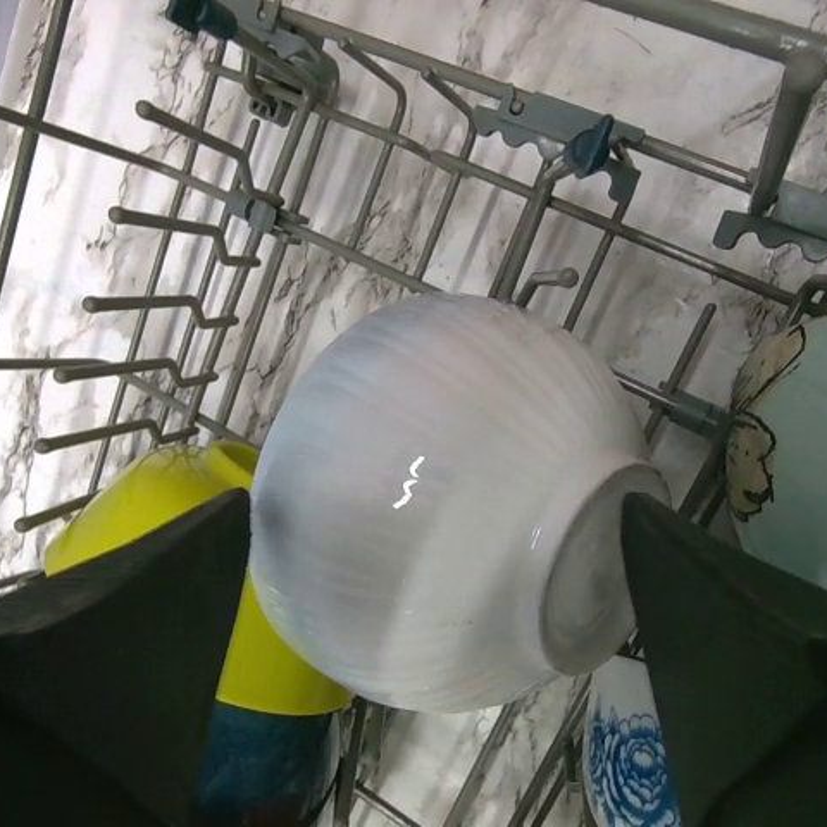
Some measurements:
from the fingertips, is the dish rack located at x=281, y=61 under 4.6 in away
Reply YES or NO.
NO
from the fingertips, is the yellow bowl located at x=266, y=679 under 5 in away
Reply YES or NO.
YES
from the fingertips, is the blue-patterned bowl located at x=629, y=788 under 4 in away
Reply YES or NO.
YES
